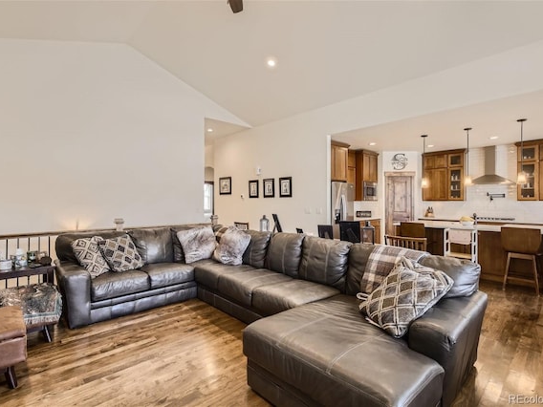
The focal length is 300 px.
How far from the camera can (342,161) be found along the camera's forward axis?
6.07m

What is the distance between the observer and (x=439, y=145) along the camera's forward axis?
6.94 metres

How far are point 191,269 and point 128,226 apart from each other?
81.2 inches

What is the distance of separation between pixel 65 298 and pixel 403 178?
7.81m

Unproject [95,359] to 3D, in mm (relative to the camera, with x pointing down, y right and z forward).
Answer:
(1287, -1454, 2400)

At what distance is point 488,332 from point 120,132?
5.82 m

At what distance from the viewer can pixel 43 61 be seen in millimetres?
4444

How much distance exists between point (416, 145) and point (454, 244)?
2.56 metres

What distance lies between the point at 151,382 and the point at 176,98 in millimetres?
5051

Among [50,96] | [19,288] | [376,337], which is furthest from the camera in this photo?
[50,96]

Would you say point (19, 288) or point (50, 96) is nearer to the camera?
point (19, 288)

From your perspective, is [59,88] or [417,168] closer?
[59,88]

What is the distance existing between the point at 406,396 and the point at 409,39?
3.72m

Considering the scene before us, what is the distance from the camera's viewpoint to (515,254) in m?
4.30

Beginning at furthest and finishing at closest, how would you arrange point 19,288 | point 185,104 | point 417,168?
point 417,168 > point 185,104 > point 19,288

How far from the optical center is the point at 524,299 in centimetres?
391

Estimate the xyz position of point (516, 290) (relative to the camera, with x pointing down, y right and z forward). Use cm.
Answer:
(123, 346, 427)

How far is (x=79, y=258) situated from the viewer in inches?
131

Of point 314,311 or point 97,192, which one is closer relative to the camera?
point 314,311

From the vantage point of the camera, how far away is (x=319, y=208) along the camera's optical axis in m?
5.55

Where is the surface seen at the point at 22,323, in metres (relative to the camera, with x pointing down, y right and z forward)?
(0.87, -1.80, 2.10)

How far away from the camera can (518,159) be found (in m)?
6.56

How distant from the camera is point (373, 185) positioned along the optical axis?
772 cm
